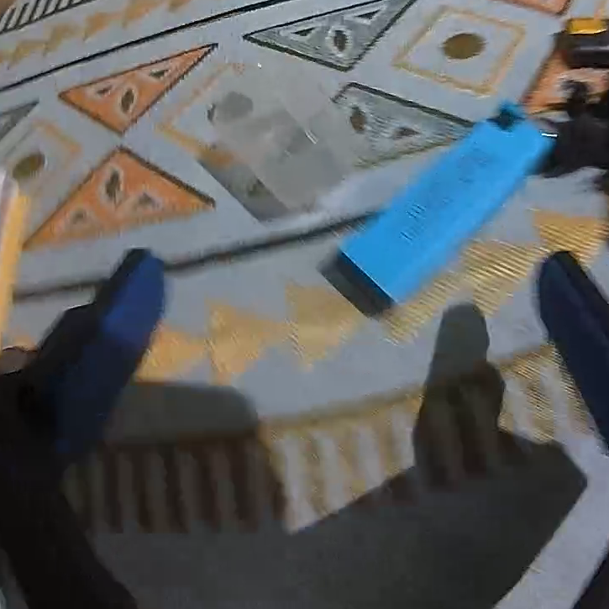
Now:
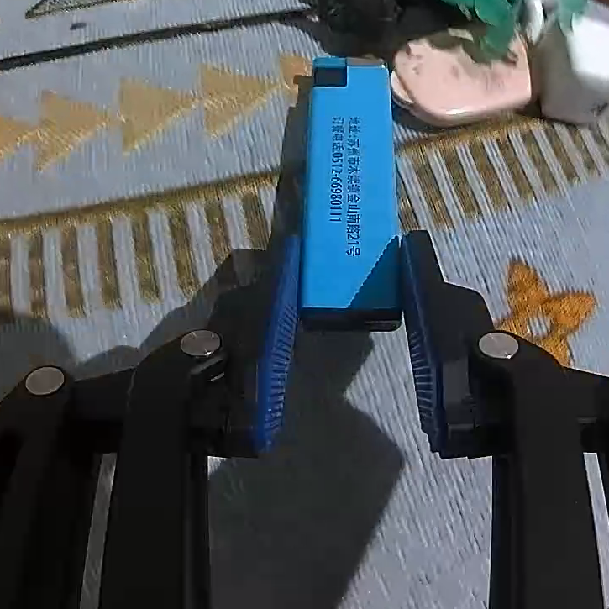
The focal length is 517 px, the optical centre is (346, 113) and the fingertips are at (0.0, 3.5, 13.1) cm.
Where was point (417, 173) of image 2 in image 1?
out of view
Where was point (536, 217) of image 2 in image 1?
out of view
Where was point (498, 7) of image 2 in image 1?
out of view
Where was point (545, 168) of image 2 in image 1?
out of view
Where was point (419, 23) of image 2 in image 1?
out of view
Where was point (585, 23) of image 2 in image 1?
out of view
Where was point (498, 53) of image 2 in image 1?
out of view
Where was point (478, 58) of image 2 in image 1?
out of view
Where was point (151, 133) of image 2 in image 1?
[416, 319]
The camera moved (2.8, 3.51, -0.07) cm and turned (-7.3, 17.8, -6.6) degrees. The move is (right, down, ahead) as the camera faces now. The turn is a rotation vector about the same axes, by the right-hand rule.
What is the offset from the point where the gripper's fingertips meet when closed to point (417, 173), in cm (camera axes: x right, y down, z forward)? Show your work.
In image 1: out of view, so can't triangulate
Estimated depth ≈ 15.4 cm
Right of the camera = (x − centre x) × depth / focal length = (417 − 346) × 15.4 / 517 = 2.1 cm
Down from the camera = (y − centre y) × depth / focal length = (173 − 113) × 15.4 / 517 = 1.8 cm
Offset = (right, down, depth) − fingertips = (2.1, 1.8, 15.4) − (0.0, 3.5, 13.1) = (2.1, -1.7, 2.3) cm
Would closing now pinch that exact spot? no
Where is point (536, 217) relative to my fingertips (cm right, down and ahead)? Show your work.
In image 1: out of view, so can't triangulate
Estimated depth ≈ 15.3 cm
Right of the camera ≈ 6.0 cm
Down from the camera ≈ 3.3 cm
Offset = (right, down, depth) − fingertips = (6.0, 3.3, 15.3) − (0.0, 3.5, 13.1) = (6.0, -0.2, 2.2) cm
Would closing now pinch that exact spot? no
